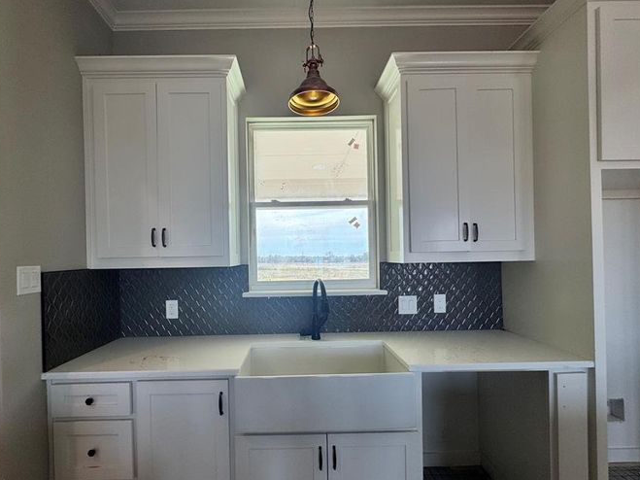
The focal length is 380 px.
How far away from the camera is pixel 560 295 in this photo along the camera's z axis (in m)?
1.98

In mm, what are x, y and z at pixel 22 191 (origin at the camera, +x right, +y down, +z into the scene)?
(-1244, -200, 1529)

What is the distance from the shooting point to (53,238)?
5.65ft

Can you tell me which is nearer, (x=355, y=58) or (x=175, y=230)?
(x=175, y=230)

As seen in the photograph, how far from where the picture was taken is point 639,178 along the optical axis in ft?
6.99

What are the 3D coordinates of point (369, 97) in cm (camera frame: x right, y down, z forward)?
(31, -91, 252)

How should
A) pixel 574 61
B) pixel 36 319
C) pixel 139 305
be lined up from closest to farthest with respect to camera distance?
pixel 36 319
pixel 574 61
pixel 139 305

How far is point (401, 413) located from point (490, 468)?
1134mm

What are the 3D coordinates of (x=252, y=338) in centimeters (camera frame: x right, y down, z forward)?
(-43, 61, 231)

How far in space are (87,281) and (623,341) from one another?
3.20 meters

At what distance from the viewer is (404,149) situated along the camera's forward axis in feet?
7.06

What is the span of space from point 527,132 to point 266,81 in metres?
1.57

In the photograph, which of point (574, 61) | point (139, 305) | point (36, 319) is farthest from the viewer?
point (139, 305)

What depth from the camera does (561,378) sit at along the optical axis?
5.78 feet

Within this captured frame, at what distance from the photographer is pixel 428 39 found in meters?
2.59

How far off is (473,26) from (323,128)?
3.83 ft

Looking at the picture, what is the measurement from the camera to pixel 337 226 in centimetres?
253

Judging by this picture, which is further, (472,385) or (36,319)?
(472,385)

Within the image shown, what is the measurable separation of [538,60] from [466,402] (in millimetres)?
2070

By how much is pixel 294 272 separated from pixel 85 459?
1.47 m

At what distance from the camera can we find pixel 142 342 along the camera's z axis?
222cm

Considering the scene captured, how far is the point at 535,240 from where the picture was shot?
2.19 m

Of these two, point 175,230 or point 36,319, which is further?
point 175,230
